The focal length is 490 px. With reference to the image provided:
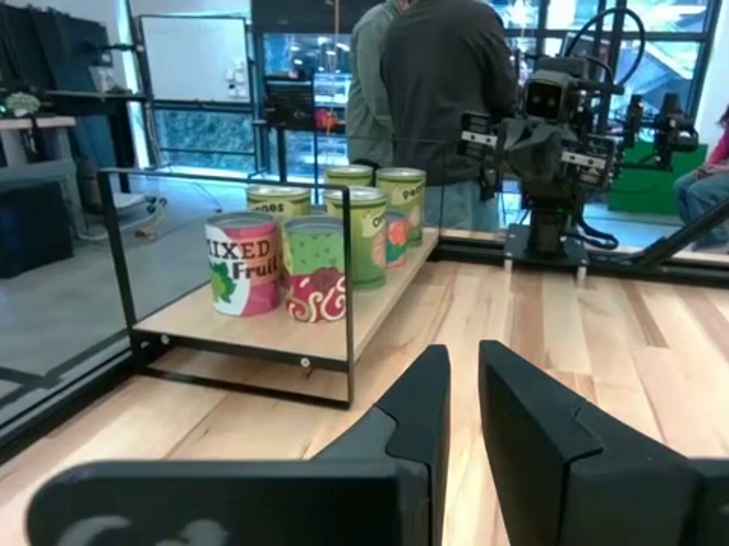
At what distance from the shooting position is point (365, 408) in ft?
1.323

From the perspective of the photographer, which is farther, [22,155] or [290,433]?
[22,155]

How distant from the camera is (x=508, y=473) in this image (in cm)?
8.1

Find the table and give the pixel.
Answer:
(532, 349)

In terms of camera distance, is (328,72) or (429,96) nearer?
(429,96)

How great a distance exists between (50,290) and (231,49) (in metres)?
2.312

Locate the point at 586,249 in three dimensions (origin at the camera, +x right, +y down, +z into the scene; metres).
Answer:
(0.360, -0.038, 0.764)

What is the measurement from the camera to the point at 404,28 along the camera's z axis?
1.375 meters

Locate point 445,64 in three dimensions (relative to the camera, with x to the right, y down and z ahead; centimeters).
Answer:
(22.0, -56.2, 131.0)

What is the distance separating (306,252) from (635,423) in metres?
0.308

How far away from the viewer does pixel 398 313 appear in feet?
1.894

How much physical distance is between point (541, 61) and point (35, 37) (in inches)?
165.10

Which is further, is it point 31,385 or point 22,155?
point 22,155

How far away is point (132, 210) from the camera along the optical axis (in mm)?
3853

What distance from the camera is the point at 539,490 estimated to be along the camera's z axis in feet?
0.215

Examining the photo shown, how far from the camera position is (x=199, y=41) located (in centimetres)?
402.6

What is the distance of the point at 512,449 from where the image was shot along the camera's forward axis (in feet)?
0.254

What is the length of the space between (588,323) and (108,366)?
490 millimetres
